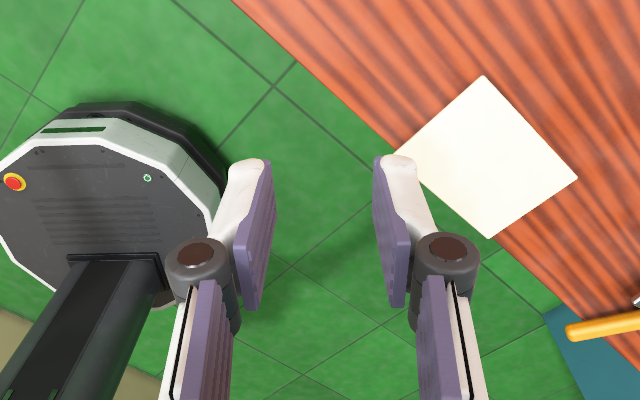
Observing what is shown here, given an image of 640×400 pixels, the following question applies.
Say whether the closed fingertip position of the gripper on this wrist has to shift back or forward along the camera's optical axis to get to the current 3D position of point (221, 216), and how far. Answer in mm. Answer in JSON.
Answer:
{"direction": "back", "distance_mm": 19}

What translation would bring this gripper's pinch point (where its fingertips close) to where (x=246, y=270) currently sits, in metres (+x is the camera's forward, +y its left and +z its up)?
(-0.026, 0.020, -0.014)

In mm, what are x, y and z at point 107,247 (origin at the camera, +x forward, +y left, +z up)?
(1097, 540, -121)

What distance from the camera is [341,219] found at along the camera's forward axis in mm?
1361

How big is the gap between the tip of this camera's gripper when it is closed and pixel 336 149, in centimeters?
109.2

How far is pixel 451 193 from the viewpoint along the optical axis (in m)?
0.365

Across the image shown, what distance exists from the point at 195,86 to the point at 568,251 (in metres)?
0.962

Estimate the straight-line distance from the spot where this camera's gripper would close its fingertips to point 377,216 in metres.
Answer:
0.017

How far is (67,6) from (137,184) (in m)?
0.449

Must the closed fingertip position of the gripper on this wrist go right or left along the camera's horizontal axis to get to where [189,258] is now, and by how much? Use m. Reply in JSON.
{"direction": "left", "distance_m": 0.032}

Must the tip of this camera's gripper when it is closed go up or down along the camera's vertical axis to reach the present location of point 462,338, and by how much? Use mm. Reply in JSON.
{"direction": "down", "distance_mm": 22}

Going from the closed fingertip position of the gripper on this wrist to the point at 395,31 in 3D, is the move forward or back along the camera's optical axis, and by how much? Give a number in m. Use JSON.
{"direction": "forward", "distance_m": 0.157}

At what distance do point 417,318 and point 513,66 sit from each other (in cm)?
26.0

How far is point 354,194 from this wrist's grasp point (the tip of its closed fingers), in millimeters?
1174

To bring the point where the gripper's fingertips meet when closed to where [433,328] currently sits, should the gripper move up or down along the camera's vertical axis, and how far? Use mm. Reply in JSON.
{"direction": "down", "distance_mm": 21}

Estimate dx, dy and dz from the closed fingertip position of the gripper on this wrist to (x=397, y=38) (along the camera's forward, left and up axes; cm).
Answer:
(16.0, -5.2, 11.5)

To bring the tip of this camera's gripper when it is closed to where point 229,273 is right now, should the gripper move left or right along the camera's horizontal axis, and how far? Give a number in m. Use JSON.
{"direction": "left", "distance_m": 0.023}

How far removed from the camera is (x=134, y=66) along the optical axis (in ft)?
3.563

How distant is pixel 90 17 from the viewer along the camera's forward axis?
1.019 metres

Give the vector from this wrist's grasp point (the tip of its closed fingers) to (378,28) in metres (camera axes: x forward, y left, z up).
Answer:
(0.156, -0.039, 0.120)
